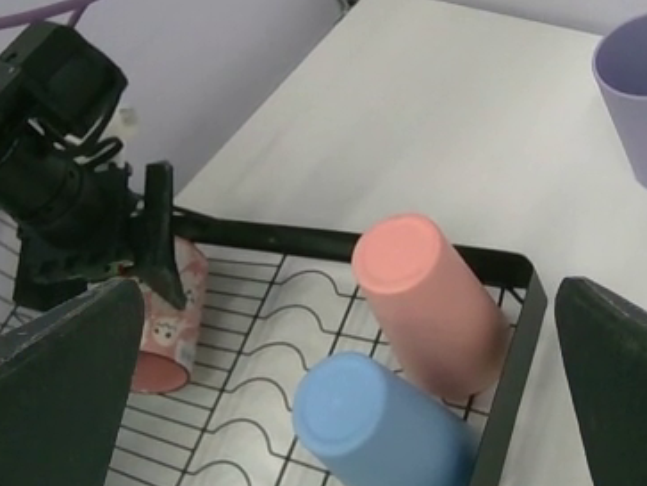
Checking the point at 417,438 against the point at 514,305, the one with less depth is the point at 417,438.
Checking the point at 581,346 against the point at 369,234, the one with less depth is the point at 581,346.
Checking the point at 428,16 against the point at 439,321, the one with less depth is the point at 439,321.
The point at 421,444 appears at a camera distance of 409 mm.
